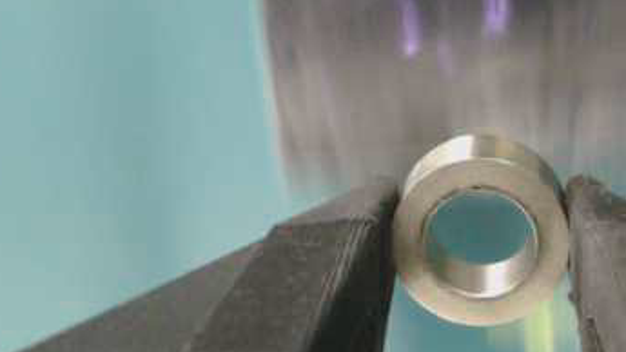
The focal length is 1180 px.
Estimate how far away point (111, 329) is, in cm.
9.7
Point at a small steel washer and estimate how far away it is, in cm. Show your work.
Location: (479, 302)
Opposite edges: (481, 135), (481, 325)
Size in the image = 325 - 135 = 190 px
Physical size ≈ 2.6 cm
Distance from the camera = focal length × physical size / size in the image = 1180 × 2.6 / 190 = 16.1 cm
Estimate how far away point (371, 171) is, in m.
0.23
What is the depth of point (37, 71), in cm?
25.2
